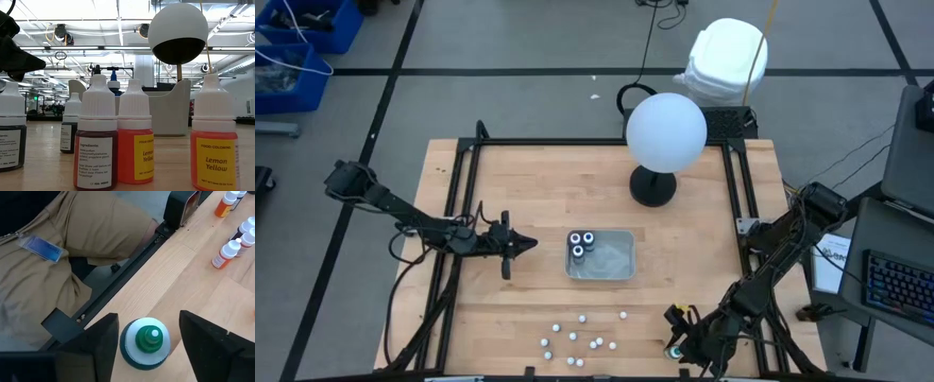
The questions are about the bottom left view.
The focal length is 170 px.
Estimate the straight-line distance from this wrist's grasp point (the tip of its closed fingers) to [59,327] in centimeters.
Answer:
11.7

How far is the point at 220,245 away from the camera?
0.797 feet

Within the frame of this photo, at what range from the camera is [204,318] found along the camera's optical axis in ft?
0.655

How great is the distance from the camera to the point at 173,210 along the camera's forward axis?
0.227m

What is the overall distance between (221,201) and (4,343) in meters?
0.966

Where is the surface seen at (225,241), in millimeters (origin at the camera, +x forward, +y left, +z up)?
(246, -142, 66)

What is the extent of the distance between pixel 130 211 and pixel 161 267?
15.26 inches

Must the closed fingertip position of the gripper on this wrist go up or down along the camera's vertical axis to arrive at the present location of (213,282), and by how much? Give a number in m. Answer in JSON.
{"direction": "up", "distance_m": 0.024}

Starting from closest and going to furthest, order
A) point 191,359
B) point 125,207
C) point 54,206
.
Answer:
point 191,359, point 54,206, point 125,207

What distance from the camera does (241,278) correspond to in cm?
22.2

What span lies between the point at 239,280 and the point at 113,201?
0.467 meters

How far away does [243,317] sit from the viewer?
200mm

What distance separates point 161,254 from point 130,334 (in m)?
0.159

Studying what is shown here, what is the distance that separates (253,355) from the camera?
2.11 inches

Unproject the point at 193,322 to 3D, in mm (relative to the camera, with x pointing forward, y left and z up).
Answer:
(87, -33, -18)

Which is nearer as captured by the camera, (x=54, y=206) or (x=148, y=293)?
(x=148, y=293)

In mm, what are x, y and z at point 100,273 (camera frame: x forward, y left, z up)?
(933, 142, 69)

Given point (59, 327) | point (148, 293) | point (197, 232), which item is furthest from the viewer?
point (197, 232)

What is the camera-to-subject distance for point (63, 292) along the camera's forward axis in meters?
0.434

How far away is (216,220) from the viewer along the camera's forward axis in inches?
10.31

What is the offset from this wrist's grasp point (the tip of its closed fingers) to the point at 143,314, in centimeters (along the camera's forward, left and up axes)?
(9.2, -0.4, -1.3)

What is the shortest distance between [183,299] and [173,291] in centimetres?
1.5

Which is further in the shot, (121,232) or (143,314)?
(121,232)

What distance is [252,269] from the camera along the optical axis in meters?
0.227

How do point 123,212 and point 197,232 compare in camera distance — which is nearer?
point 197,232

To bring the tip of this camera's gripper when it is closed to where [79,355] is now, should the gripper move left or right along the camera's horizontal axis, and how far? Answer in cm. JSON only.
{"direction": "left", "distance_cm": 2.8}

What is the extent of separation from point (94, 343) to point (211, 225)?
0.264m
